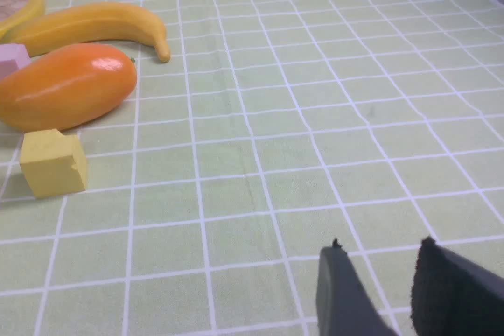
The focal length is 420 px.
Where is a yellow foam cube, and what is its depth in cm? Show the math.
Pixel: (53, 163)
Endpoints: (47, 130), (59, 195)
Size in pixels = sqrt((59 - 47)**2 + (195 - 130)**2) = 66 px
Physical size ~ 4.8 cm
Depth = focal length * physical size / size in pixels = 420 * 4.8 / 66 = 30.5 cm
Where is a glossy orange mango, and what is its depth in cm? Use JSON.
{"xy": [62, 86], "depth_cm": 34.3}
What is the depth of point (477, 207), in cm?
28.3
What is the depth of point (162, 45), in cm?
45.1
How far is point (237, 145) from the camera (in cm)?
34.4
